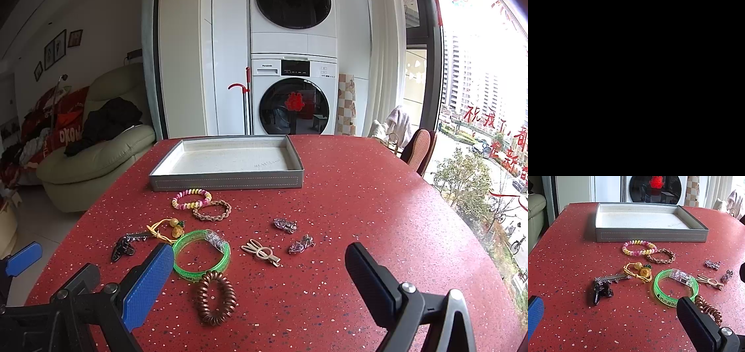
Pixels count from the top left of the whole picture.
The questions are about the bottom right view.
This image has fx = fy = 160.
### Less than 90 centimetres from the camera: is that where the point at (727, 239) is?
Yes

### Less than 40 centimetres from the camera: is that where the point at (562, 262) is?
Yes

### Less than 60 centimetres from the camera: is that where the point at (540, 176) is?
No

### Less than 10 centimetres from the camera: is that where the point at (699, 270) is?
No

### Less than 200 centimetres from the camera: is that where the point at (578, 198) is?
Yes

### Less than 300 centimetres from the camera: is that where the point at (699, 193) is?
Yes

